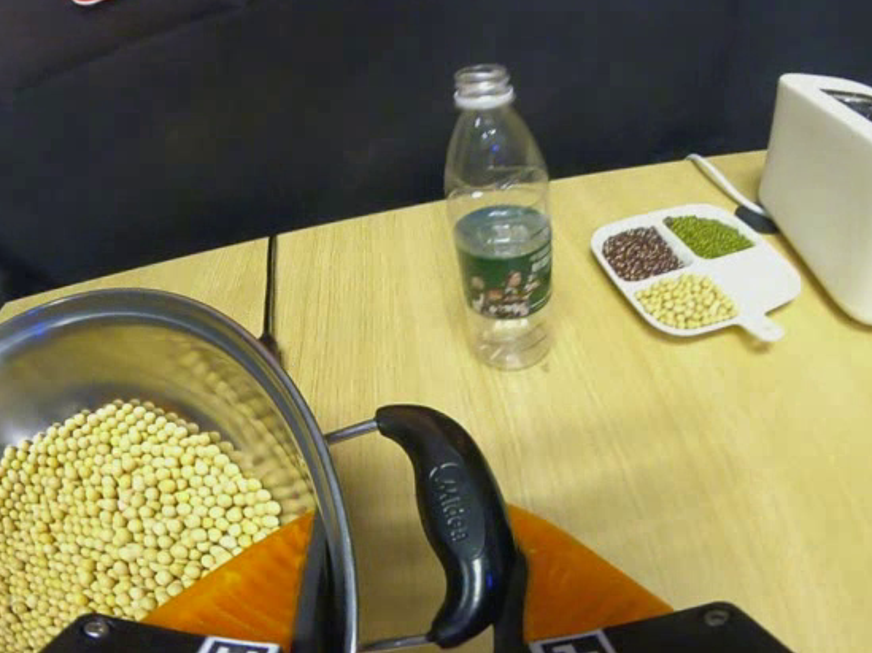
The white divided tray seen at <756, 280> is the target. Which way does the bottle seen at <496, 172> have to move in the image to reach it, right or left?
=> right
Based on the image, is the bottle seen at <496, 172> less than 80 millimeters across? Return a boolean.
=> true
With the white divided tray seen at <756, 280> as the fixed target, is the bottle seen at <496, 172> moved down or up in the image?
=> down
